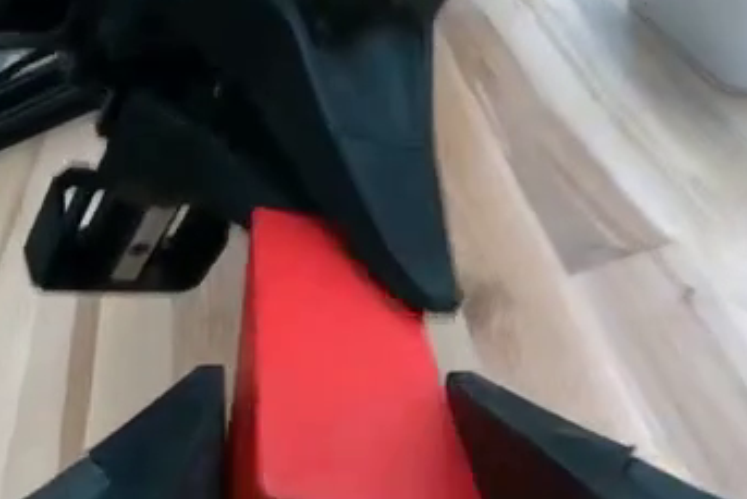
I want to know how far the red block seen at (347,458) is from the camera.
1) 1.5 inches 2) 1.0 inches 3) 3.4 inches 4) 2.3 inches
3
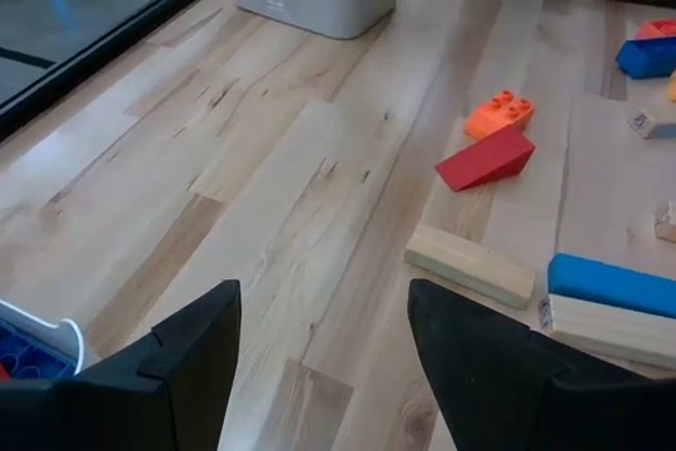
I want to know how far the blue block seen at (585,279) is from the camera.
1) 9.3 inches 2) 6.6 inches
1
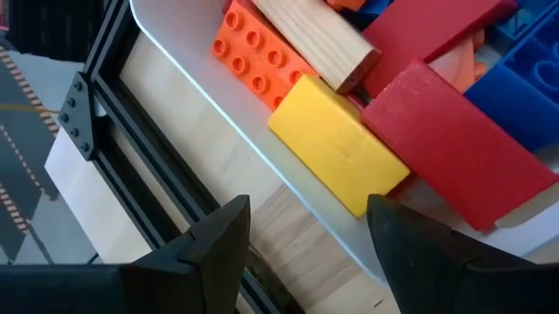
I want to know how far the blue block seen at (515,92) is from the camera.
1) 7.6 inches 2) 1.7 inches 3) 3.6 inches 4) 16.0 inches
3
